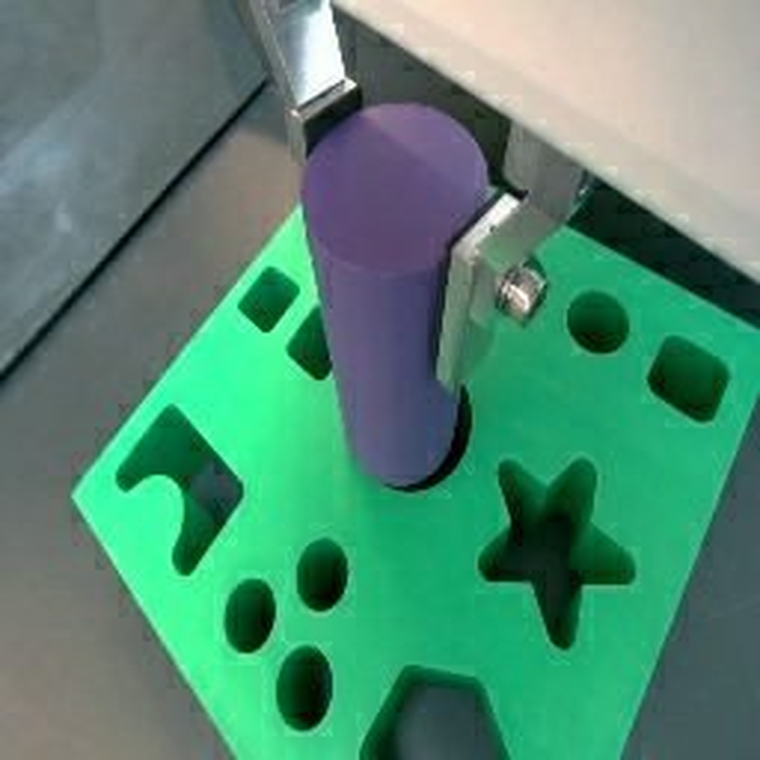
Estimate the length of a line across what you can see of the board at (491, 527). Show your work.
Real size: about 24.3 cm
Edge pixels: (147, 396), (679, 599)
Size in pixels = sqrt((679 - 147)^2 + (599 - 396)^2) = 569 px
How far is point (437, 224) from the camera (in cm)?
11.5
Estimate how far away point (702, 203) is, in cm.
6.4
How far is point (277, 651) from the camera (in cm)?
18.0
